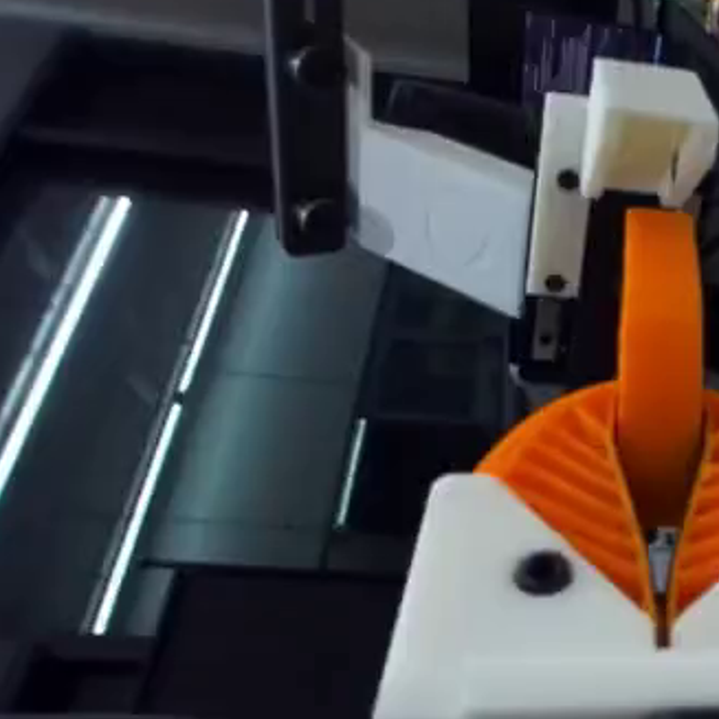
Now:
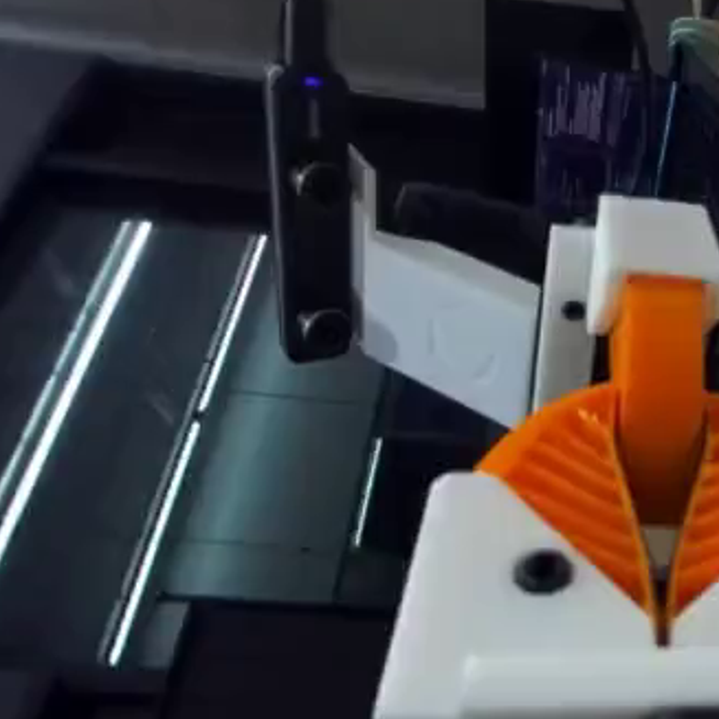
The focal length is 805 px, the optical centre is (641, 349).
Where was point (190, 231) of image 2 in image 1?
[170, 207]
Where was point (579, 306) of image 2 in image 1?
[573, 174]
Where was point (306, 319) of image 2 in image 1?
[303, 210]
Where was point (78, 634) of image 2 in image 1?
[59, 610]
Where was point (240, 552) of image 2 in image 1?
[224, 529]
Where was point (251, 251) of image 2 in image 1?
[232, 229]
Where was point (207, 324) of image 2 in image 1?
[187, 304]
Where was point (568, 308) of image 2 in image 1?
[562, 178]
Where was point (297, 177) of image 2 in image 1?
[293, 61]
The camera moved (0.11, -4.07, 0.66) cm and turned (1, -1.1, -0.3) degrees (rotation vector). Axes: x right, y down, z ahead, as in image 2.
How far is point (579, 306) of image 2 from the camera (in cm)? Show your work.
Same point in image 1: (573, 174)
Lens distortion: small
With the camera's turn undone = (573, 174) rotated by (-1, 1.1, 0.3) degrees = (590, 189)
Shift in y = 189 − 306 = -117 px
Pixels from centre = 189 − 349 = -160 px
Depth = (focal length × move down − pixels from centre × move ahead) ÷ shift = (805 × (-4.07) − (-160) × 0.66) ÷ (-117) = (-3276.35 − (-105.6)) ÷ (-117) = -3170.75 ÷ (-117) = 27.1 cm
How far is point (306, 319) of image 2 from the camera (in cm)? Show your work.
Same point in image 1: (303, 210)
Lens distortion: small
With the camera's turn undone = (303, 210) rotated by (-1, 1.1, 0.3) degrees = (323, 224)
Shift in y = 224 − 319 = -95 px
Pixels from centre = 224 − 349 = -125 px
Depth = (focal length × move down − pixels from centre × move ahead) ÷ shift = (805 × (-4.07) − (-125) × 0.66) ÷ (-95) = (-3276.35 − (-82.5)) ÷ (-95) = -3193.85 ÷ (-95) = 33.6 cm
